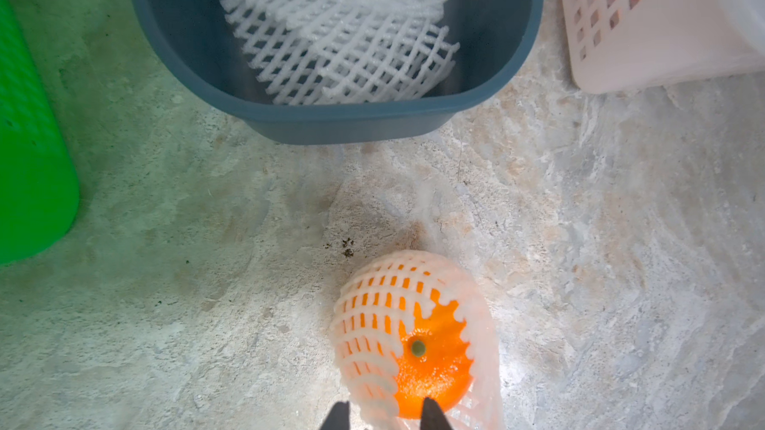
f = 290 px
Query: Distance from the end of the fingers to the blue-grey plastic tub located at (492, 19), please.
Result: 17.6 cm
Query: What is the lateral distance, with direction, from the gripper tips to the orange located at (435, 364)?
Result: Right: 2.0 cm
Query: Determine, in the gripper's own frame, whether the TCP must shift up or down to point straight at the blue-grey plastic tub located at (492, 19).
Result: Up
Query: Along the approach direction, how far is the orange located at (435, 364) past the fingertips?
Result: 2.4 cm
